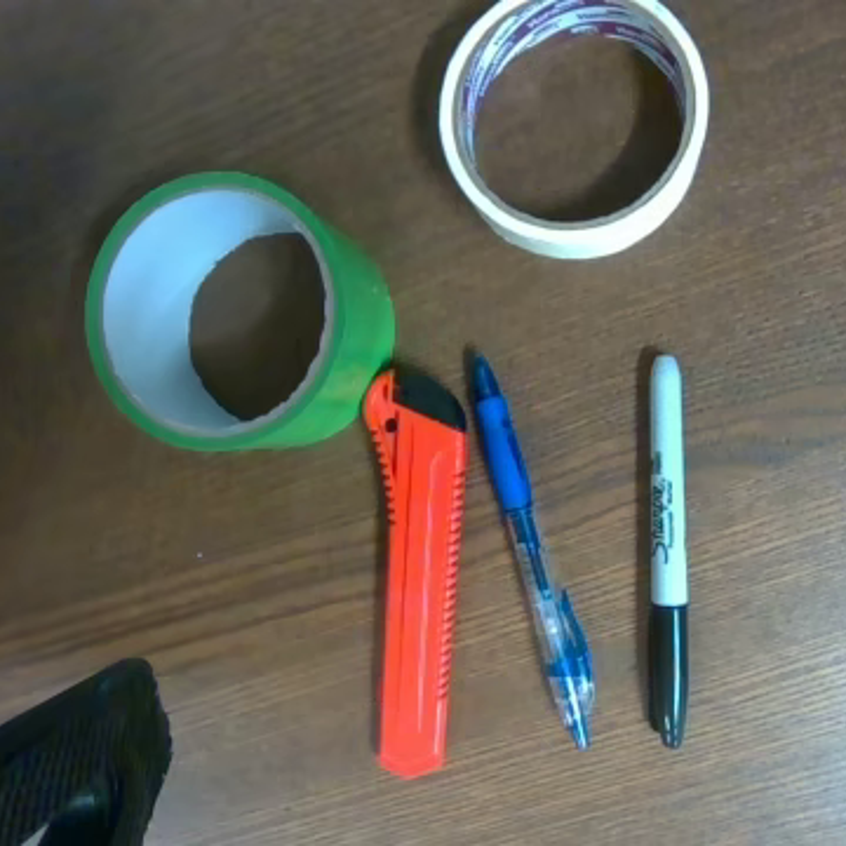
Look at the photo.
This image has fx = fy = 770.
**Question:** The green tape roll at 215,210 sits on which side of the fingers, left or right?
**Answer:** Left.

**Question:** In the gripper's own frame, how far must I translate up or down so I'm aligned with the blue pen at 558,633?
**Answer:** 11.0 cm down.

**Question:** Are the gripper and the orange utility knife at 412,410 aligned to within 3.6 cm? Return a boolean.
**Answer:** False

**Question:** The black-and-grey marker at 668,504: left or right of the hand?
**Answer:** Right.

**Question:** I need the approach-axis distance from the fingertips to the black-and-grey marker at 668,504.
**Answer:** ~15.7 cm.

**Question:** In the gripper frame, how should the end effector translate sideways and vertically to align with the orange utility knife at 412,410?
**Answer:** 4.4 cm to the left, 3.8 cm down.

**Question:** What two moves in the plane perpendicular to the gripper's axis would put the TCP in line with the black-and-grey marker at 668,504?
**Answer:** 4.6 cm to the right, 6.5 cm down.

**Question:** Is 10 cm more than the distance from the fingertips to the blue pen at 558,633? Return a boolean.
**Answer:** False

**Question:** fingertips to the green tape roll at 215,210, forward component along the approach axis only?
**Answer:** ~19.3 cm.

